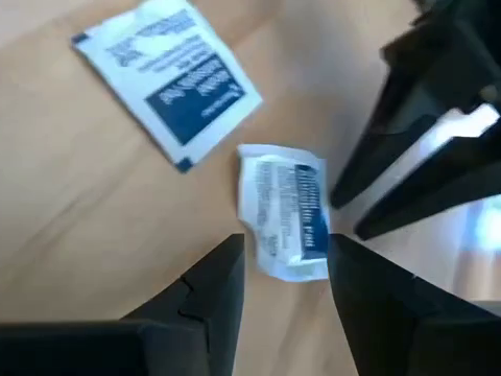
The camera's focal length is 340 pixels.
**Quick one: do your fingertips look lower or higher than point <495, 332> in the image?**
higher

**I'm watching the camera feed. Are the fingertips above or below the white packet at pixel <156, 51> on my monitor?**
below

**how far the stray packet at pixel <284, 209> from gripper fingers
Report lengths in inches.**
0.8 inches

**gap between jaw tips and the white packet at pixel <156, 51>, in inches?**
3.1 inches

